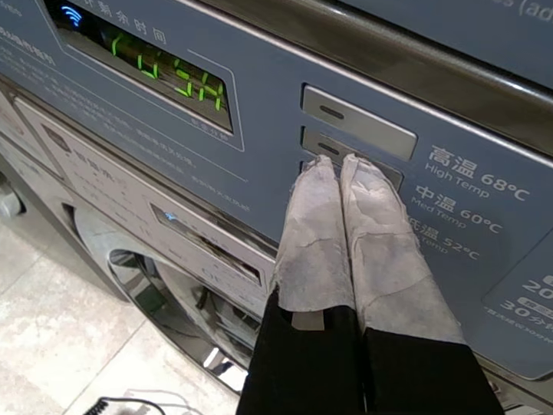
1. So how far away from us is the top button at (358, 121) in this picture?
113 millimetres, roughly.
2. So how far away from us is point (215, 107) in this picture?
141 millimetres, roughly.
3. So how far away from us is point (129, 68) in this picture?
154 millimetres, roughly.
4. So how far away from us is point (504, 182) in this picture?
103 millimetres, roughly.
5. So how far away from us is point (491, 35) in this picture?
81 millimetres, roughly.
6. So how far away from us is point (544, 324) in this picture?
138 millimetres, roughly.
